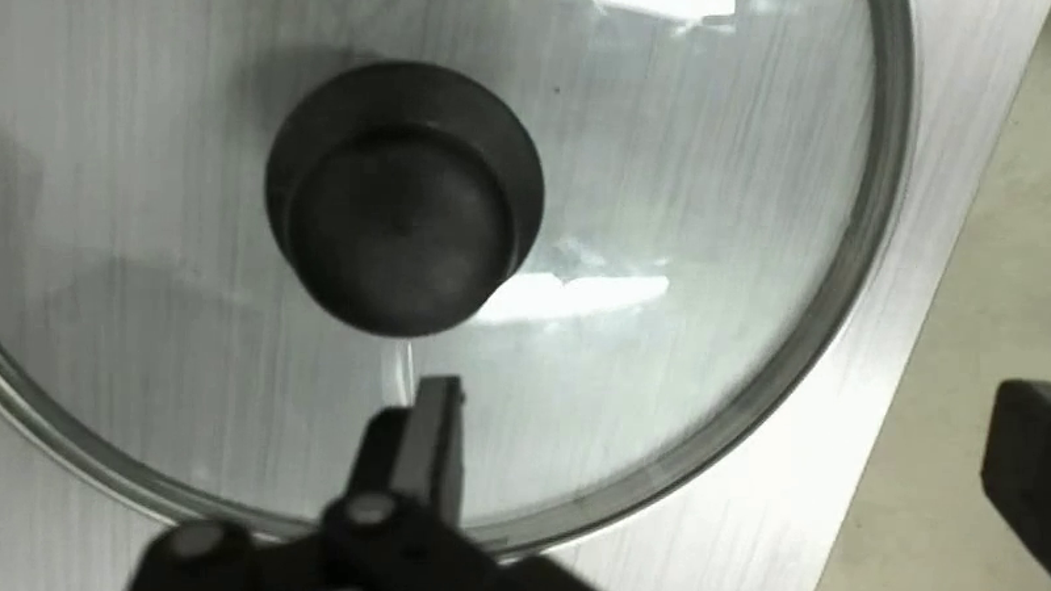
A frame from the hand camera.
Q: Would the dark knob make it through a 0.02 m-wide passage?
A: nope
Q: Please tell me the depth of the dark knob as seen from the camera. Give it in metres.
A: about 0.186 m
